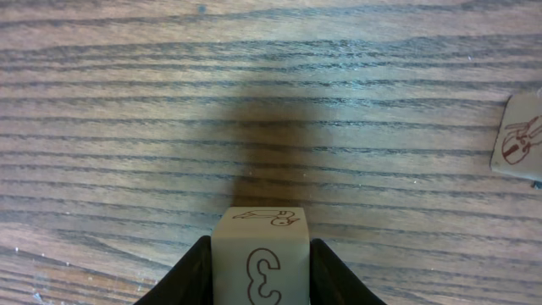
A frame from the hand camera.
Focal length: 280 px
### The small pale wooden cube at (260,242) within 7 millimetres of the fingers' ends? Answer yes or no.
no

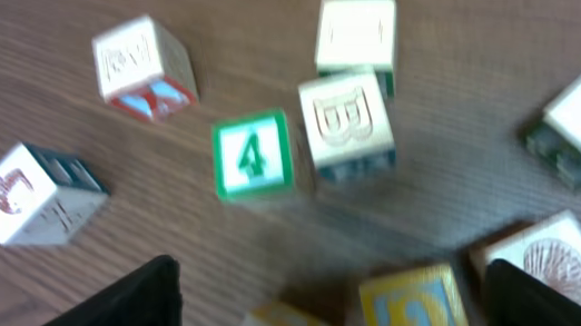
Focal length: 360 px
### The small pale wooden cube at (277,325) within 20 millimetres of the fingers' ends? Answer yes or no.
no

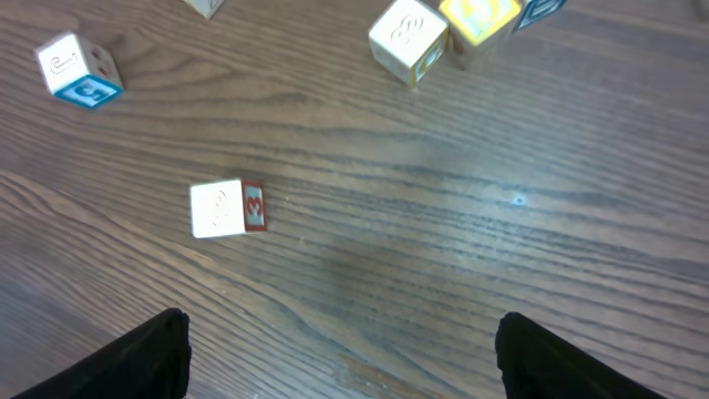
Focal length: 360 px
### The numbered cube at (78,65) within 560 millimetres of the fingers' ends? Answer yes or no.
yes

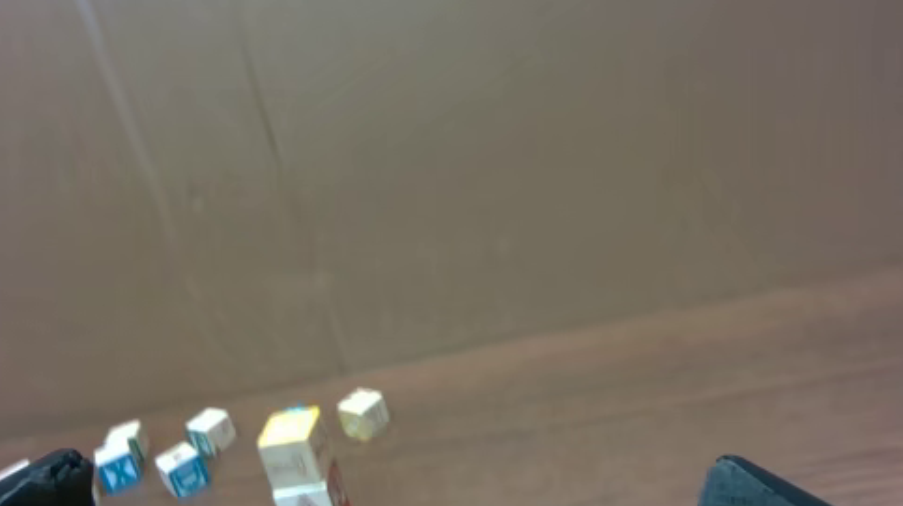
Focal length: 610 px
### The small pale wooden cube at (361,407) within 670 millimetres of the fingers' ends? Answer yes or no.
yes

